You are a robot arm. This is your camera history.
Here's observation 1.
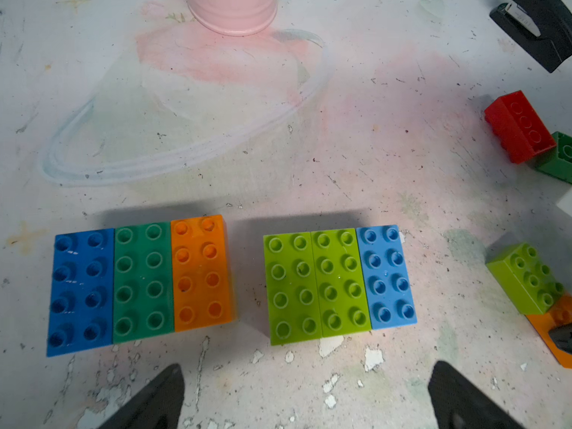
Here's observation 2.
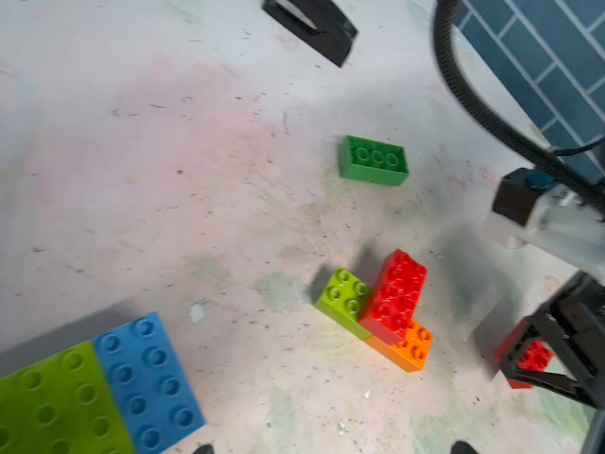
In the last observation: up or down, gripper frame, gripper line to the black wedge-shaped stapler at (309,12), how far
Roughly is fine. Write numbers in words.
up: one hundred fifty-five millimetres

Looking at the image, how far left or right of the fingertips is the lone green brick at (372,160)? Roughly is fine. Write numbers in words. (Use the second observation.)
right: thirty-eight millimetres

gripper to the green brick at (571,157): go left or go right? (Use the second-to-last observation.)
right

